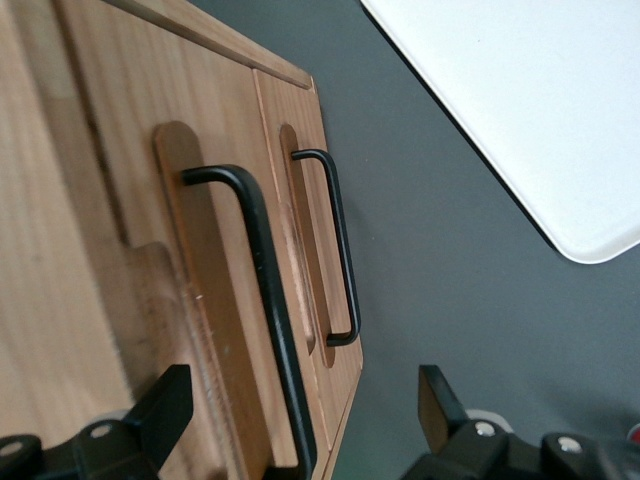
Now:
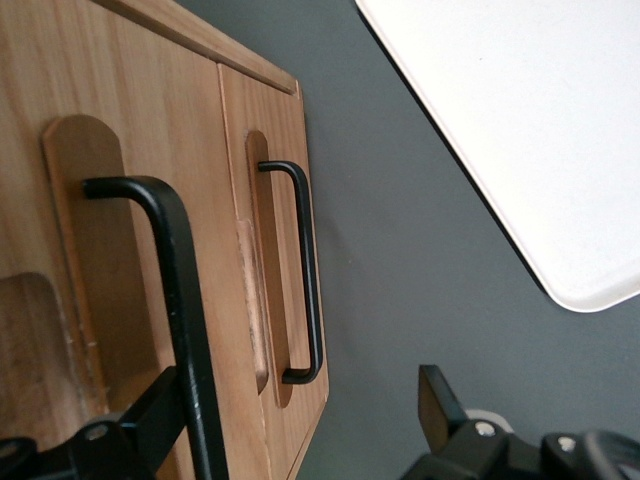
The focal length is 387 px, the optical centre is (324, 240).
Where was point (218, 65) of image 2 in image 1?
[253, 70]
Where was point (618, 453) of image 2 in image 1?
on the gripper
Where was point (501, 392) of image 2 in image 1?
[522, 345]
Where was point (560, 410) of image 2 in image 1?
[578, 356]
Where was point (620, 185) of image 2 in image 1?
[616, 144]
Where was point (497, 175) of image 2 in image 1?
[502, 146]
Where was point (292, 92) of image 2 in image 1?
[308, 87]
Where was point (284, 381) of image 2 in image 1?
[328, 344]
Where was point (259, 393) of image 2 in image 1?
[310, 354]
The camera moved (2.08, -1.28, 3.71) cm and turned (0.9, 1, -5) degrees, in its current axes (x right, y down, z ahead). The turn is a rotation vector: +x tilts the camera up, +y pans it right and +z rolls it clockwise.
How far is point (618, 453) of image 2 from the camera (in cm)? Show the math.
Same point in image 1: it moves with the camera, so can't triangulate
Estimated depth: about 8.9 cm
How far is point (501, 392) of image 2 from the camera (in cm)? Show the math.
Same point in image 1: (522, 345)
Lens distortion: small
With the camera's turn undone = (522, 345) rotated by (-0.9, -1, 5) degrees = (504, 367)
Parallax in y = 367 - 392 = -25 px
Pixels from centre = 367 - 240 = 127 px
Depth = (focal length * move down - pixels from centre * move ahead) / parallax = (387 * (-1.28) - 127 * 3.71) / (-25) = (-495.36 - 471.17) / (-25) = -966.53 / (-25) = 38.7 cm
